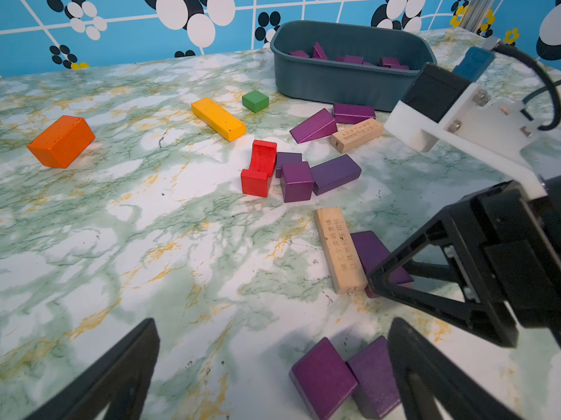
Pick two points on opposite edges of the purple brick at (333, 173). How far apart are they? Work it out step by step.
Actual size ~ 3.1 cm
Opposite edges: (328, 160), (339, 185)
Size in pixels = sqrt((339 - 328)**2 + (185 - 160)**2) = 27 px
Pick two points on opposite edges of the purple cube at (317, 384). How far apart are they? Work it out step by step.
Actual size ~ 3.2 cm
Opposite edges: (301, 396), (345, 364)
Size in pixels = sqrt((345 - 301)**2 + (396 - 364)**2) = 54 px
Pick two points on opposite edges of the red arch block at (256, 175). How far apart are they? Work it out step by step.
Actual size ~ 6.2 cm
Opposite edges: (252, 194), (265, 141)
Size in pixels = sqrt((265 - 252)**2 + (194 - 141)**2) = 55 px
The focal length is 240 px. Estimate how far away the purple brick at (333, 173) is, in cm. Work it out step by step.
Depth = focal length * actual size / size in pixels = 240 * 3.1 / 27 = 27.6 cm
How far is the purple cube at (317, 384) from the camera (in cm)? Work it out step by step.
Depth = focal length * actual size / size in pixels = 240 * 3.2 / 54 = 14.2 cm
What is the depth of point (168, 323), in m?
0.186
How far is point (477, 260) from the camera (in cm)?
11.9
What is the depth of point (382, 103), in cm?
36.0
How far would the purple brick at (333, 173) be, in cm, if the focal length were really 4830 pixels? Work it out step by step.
Depth = focal length * actual size / size in pixels = 4830 * 3.1 / 27 = 554.6 cm
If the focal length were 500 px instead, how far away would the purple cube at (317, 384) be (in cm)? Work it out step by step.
Depth = focal length * actual size / size in pixels = 500 * 3.2 / 54 = 29.6 cm
